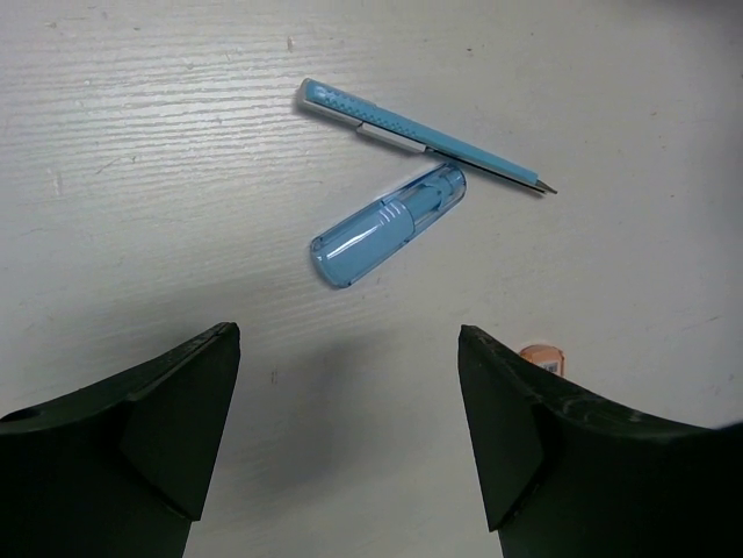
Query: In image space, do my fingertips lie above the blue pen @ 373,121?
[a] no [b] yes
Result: [a]
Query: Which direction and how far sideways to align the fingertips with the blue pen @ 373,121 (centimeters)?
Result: 0.9 cm right
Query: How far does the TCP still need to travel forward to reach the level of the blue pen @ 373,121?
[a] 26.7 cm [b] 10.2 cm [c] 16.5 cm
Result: [b]
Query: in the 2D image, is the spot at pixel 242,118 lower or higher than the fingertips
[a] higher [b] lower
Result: [a]
